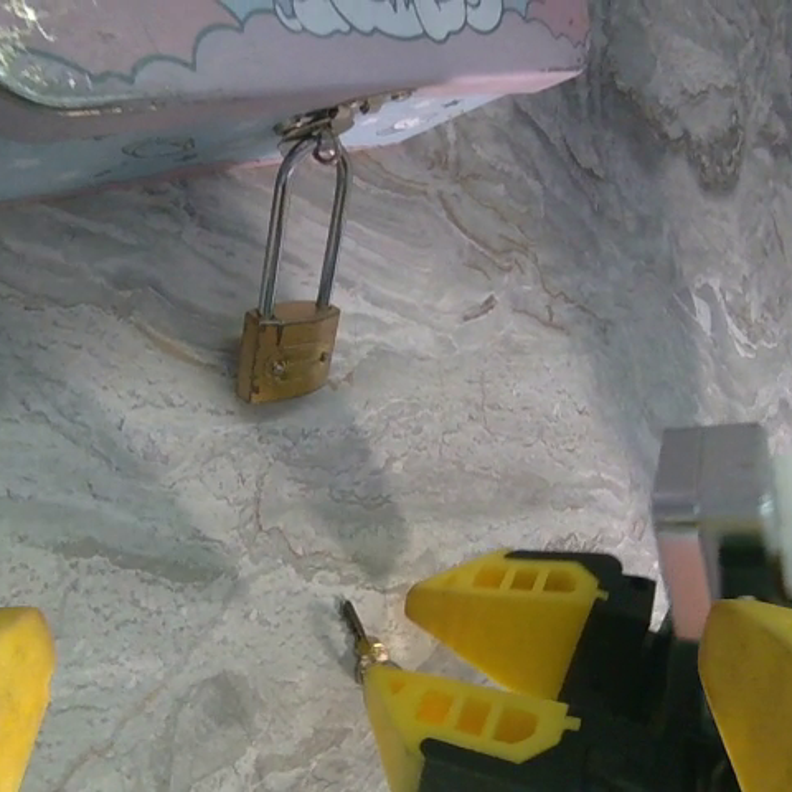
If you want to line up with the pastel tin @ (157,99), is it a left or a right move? left
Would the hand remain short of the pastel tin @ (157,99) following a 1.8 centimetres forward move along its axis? yes
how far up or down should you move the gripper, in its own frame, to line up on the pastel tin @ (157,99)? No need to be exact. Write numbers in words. up by seven centimetres
